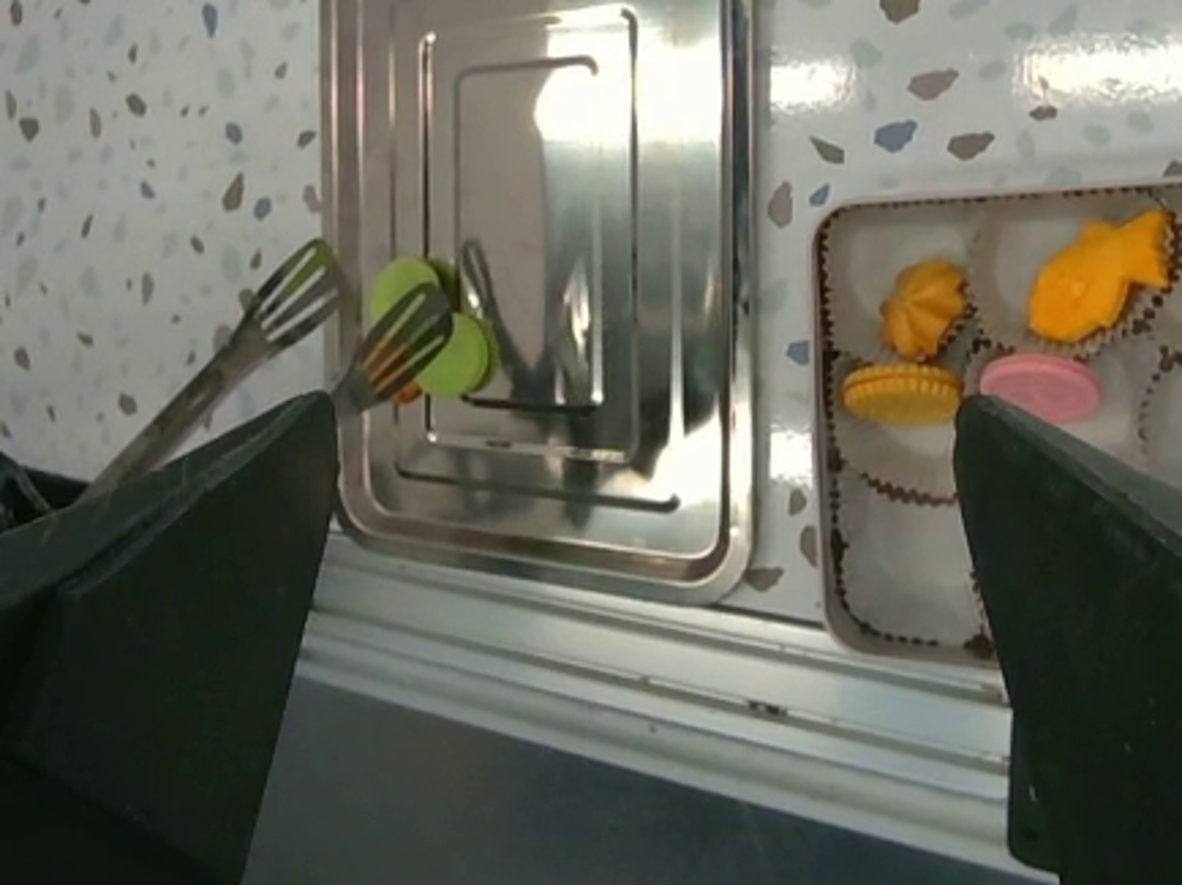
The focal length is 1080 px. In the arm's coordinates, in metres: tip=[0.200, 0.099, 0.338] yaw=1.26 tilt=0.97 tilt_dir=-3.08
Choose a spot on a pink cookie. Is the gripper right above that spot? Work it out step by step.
Pink cookie: pixel (1041, 388)
Spot straight below the gripper: (1017, 337)
Offset right in the picture ~ 0.011 m
Offset up in the picture ~ -0.018 m
Picture right, in the arm's axes = (cos(yaw), sin(yaw)) = (cos(1.26), sin(1.26)) = (0.306, 0.952)
Picture up, in the arm's axes = (-sin(yaw), cos(yaw)) = (-0.952, 0.306)
Move = offset right * picture right + offset up * picture up = 0.011 * (0.306, 0.952) + (-0.018) * (-0.952, 0.306) = (0.021, 0.005) m
Goal = tip + move = (0.200, 0.099) + (0.021, 0.005) = (0.221, 0.104) m
Length of the move = sqrt(0.021**2 + 0.005**2) = 0.022 m
Lined up (within 0.02 m)? 0.022 >= 0.02, so no
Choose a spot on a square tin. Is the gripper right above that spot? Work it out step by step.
Square tin: pixel (900, 540)
Spot straight below the gripper: (1017, 337)
Offset right in the picture ~ -0.051 m
Offset up in the picture ~ -0.088 m
Picture right, in the arm's axes = (cos(yaw), sin(yaw)) = (cos(1.26), sin(1.26)) = (0.306, 0.952)
Picture up, in the arm's axes = (-sin(yaw), cos(yaw)) = (-0.952, 0.306)
Move = offset right * picture right + offset up * picture up = -0.051 * (0.306, 0.952) + (-0.088) * (-0.952, 0.306) = (0.068, -0.075) m
Goal = tip + move = (0.200, 0.099) + (0.068, -0.075) = (0.268, 0.024) m
Length of the move = sqrt(0.068**2 + (-0.075)**2) = 0.101 m
Lined up (within 0.02 m)? 0.101 >= 0.02, so no
